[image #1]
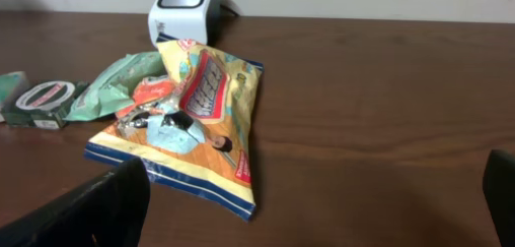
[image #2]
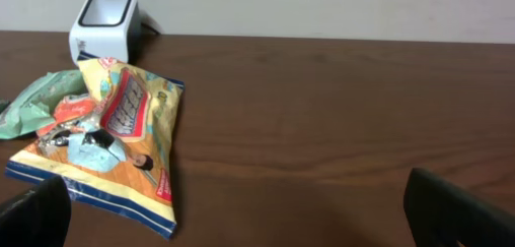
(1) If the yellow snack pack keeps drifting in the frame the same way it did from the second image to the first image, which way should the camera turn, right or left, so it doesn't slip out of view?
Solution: Right
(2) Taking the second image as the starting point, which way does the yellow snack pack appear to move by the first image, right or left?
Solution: Right
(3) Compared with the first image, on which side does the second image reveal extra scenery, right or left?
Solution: Right
